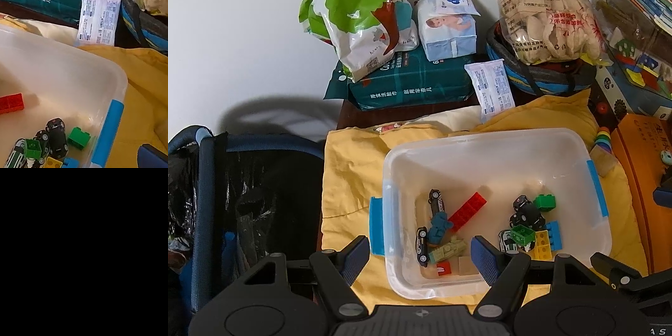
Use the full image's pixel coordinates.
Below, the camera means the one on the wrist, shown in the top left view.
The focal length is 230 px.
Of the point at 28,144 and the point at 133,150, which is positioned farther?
the point at 133,150

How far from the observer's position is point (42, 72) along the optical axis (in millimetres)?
350

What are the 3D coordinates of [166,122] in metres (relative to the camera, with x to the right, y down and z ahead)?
(0.144, 0.065, 0.379)

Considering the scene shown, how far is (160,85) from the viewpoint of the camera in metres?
0.425

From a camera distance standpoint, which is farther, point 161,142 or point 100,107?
point 161,142

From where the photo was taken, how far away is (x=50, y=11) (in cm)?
52.5

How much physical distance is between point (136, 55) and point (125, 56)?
0.026 m

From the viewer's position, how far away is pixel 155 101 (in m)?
0.425

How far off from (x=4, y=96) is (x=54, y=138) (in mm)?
111

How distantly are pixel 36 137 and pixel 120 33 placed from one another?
0.306 m

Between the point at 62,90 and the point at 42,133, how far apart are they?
0.250 feet

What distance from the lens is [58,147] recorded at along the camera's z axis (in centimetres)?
34.6

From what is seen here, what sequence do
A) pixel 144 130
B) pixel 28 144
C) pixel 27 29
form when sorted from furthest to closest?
pixel 27 29 → pixel 144 130 → pixel 28 144

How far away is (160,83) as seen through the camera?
42.6cm

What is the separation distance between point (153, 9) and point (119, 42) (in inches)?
4.69

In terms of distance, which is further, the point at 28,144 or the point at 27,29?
the point at 27,29

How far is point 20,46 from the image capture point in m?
0.314

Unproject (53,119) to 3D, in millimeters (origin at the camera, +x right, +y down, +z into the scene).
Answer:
(-49, 58, 374)

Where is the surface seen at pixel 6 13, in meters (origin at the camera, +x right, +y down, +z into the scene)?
(-0.192, -0.177, 0.536)

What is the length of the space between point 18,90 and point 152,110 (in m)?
0.250

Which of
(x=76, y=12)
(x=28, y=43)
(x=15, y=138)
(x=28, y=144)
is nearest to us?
(x=28, y=43)

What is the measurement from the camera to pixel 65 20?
1.735ft

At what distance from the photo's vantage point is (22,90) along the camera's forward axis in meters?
0.404
